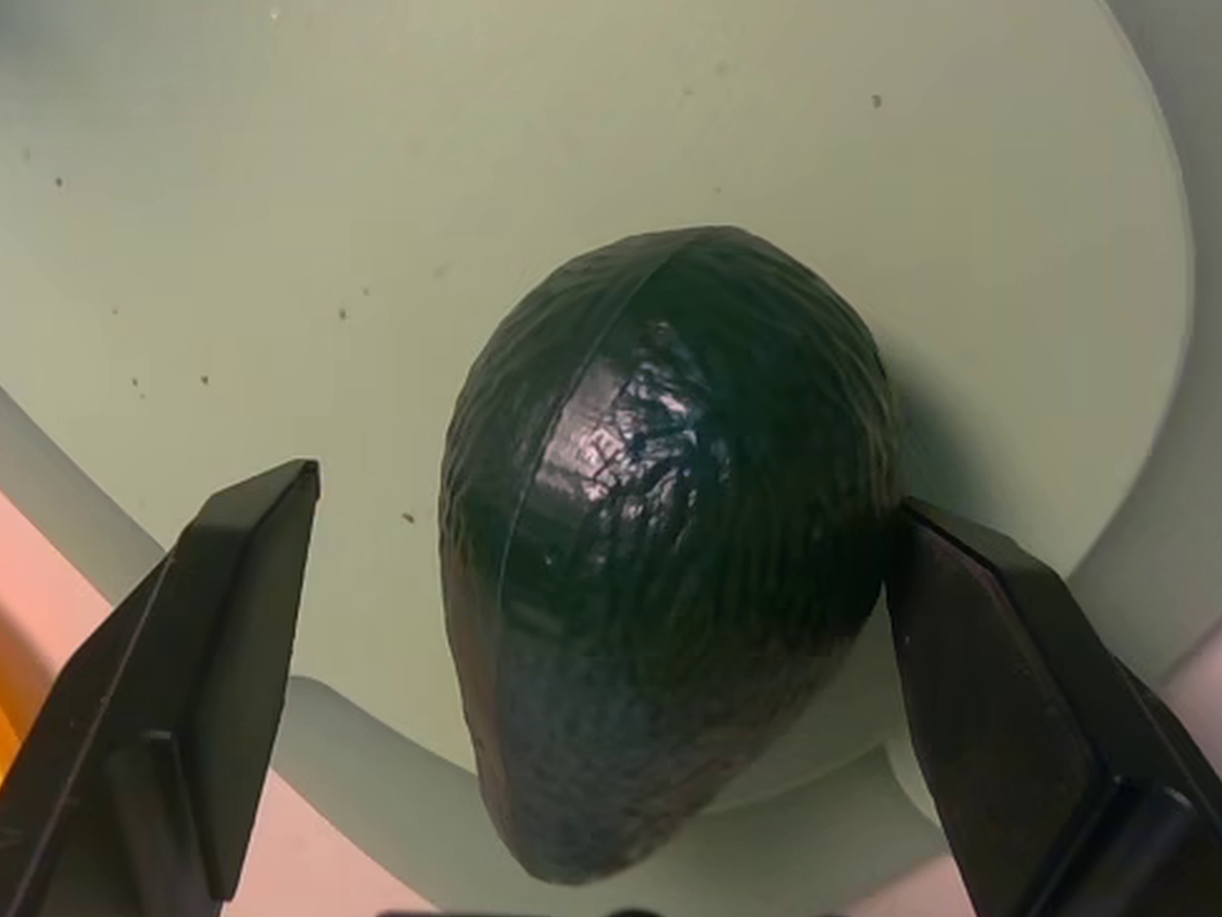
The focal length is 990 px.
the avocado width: 2.0 inches
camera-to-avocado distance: 3.8 inches
